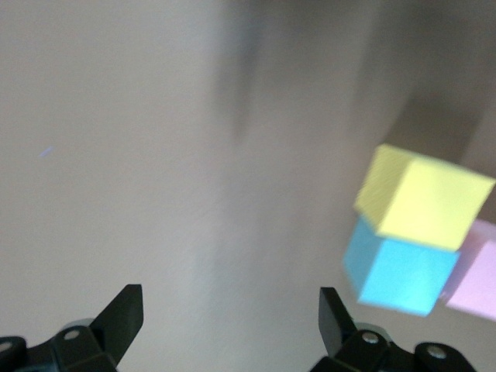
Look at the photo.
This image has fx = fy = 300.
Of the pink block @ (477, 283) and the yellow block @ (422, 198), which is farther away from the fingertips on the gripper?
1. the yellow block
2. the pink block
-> 2.
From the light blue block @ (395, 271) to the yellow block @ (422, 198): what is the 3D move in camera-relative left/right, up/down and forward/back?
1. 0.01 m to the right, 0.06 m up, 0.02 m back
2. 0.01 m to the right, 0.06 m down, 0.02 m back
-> 1.
